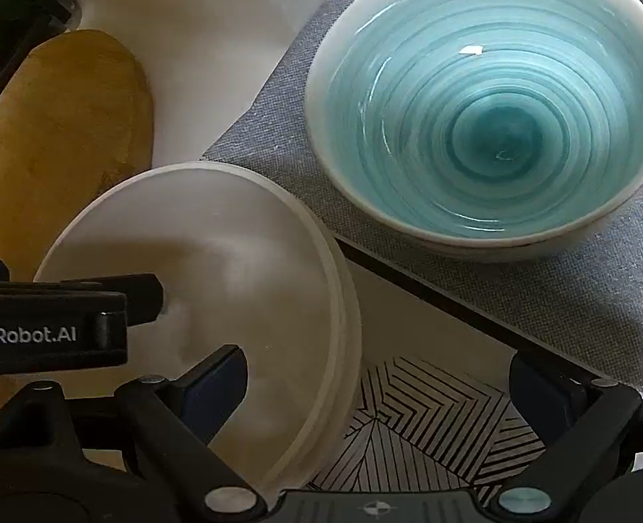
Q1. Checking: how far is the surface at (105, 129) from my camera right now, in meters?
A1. I'd say 0.262 meters.

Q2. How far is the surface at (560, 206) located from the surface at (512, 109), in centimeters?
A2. roughly 4.5 centimeters

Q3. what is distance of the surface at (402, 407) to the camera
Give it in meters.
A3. That's 0.165 meters.

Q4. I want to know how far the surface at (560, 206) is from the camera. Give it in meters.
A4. I'd say 0.152 meters.

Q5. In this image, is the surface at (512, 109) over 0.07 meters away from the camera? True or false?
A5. true

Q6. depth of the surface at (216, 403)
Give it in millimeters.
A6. The depth is 111 millimeters.

